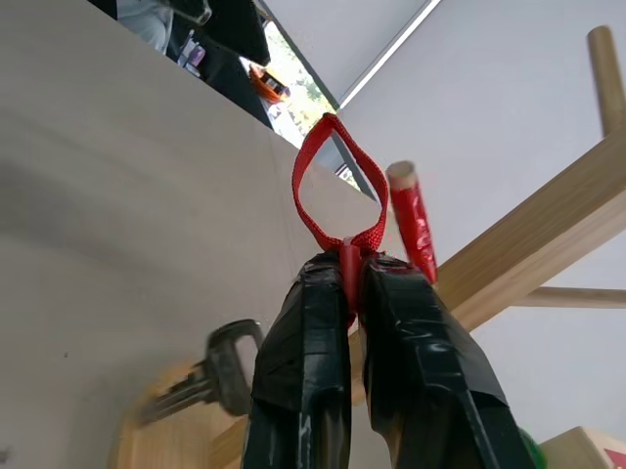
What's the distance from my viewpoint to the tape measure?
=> There isn't a tape measure in this view.
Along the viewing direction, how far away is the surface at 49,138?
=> approx. 11.6 inches
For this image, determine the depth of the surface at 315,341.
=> approx. 2.4 inches
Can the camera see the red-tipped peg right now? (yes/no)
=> yes
